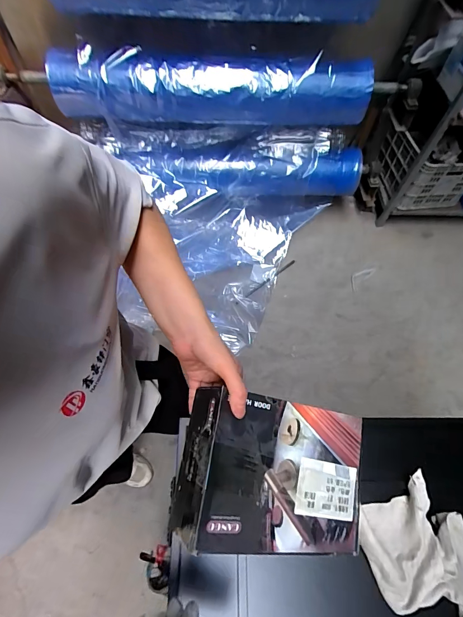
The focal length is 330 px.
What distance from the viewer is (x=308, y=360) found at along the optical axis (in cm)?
155.2

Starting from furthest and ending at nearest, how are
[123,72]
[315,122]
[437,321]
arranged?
[437,321] → [315,122] → [123,72]

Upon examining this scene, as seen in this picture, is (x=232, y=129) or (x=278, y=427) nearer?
(x=278, y=427)

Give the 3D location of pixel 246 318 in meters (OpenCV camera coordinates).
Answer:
(0.071, 0.047, 1.596)

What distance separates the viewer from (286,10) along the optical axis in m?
1.07

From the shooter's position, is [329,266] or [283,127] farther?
[329,266]

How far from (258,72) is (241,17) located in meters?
0.17

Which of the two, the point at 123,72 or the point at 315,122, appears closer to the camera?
the point at 123,72

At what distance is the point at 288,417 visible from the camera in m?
0.39

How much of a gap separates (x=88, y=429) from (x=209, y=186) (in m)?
1.48

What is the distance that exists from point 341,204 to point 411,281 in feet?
2.02

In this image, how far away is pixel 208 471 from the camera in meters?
0.34

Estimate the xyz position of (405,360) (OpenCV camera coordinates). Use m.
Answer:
(0.820, 0.244, 1.568)

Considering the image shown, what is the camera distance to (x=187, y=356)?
38.8 cm

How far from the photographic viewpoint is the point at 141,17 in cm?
108.5

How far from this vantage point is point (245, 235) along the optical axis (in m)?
1.71

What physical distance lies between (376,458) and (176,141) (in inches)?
60.94

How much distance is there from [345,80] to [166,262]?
132.3 centimetres

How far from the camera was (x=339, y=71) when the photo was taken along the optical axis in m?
1.26

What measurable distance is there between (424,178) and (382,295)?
0.57 m

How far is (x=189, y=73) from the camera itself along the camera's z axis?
124.1 cm

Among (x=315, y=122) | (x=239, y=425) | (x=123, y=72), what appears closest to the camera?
(x=239, y=425)

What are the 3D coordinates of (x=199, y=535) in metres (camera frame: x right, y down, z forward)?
(-0.030, 0.217, 0.318)
